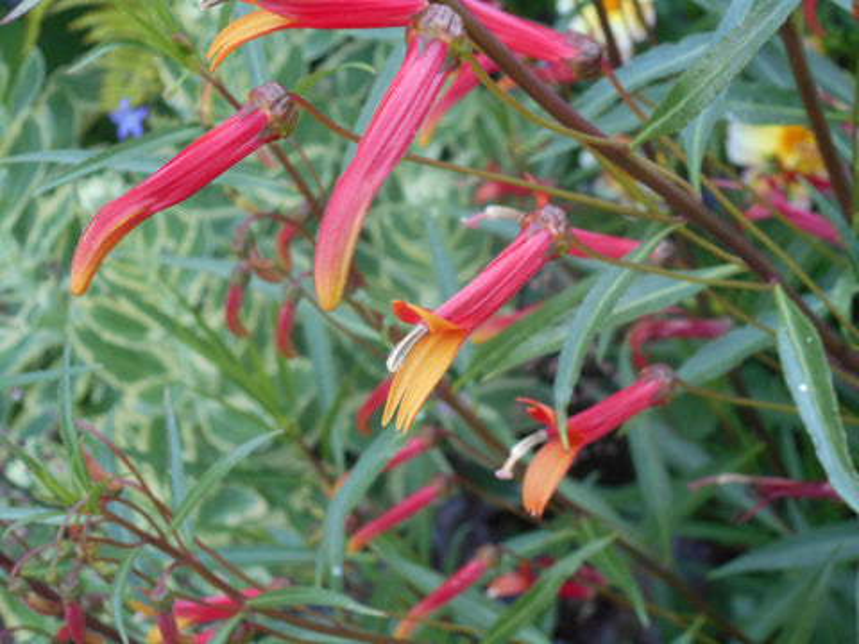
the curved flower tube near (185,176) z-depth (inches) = 7.7
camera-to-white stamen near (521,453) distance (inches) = 9.0
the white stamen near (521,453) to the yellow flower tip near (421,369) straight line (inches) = 1.5
